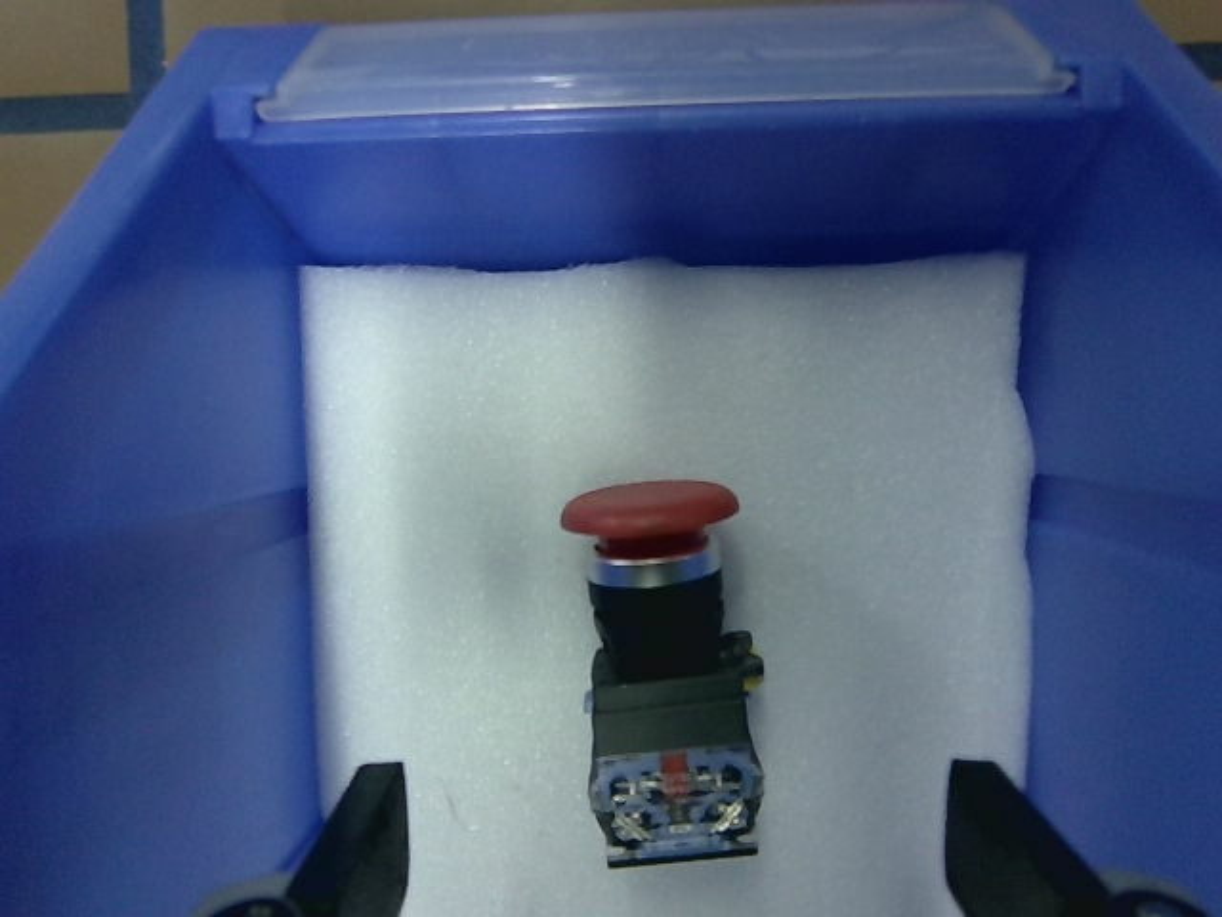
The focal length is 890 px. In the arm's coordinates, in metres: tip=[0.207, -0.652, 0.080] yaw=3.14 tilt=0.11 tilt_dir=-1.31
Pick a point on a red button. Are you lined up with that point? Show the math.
Red button: at (659, 667)
Where the gripper would land: (679, 734)
Error right in the image ≈ -0.004 m
Error up in the image ≈ 0.014 m
Image right, in the arm's axes = (cos(yaw), sin(yaw)) = (cos(3.14), sin(3.14)) = (-1.000, 0.002)
Image up, in the arm's axes = (-sin(yaw), cos(yaw)) = (-0.002, -1.000)
Move = error right × image right + error up × image up = -0.004 × (-1.000, 0.002) + 0.014 × (-0.002, -1.000) = (0.004, -0.014) m
Goal = tip + move = (0.207, -0.652) + (0.004, -0.014) = (0.211, -0.666) m
Distance to move = √(0.004² + (-0.014)²) = 0.015 m
Lined up (within 0.02 m)? 0.015 < 0.02, so yes
